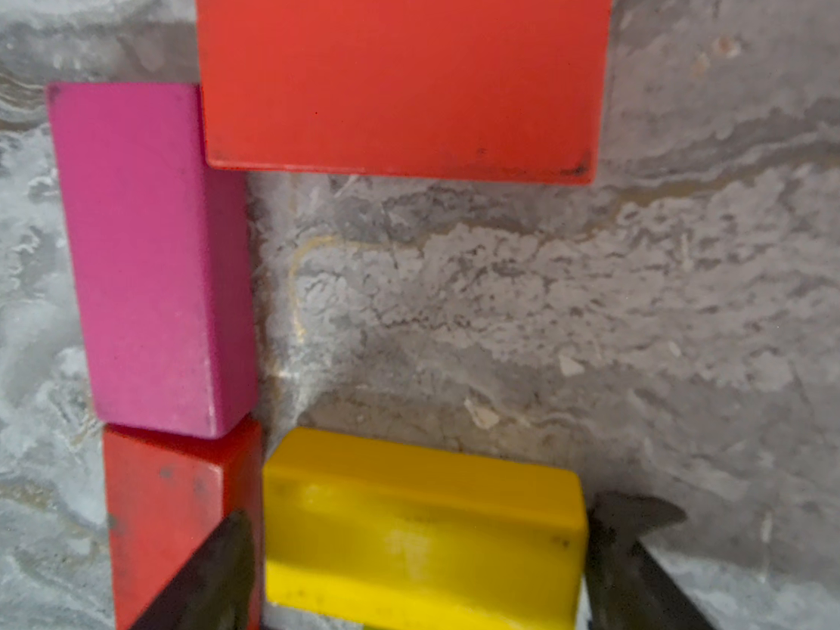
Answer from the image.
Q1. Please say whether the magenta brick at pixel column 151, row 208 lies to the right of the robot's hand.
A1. Nope

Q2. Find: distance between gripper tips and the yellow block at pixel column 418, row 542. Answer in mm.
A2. About 8 mm

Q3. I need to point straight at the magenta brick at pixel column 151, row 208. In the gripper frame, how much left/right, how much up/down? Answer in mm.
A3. 46 mm to the left, 56 mm up

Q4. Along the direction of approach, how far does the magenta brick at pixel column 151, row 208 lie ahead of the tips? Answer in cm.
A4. About 1.7 cm

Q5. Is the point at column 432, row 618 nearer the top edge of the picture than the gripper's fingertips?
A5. Nope

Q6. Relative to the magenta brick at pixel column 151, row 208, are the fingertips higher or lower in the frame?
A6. Lower

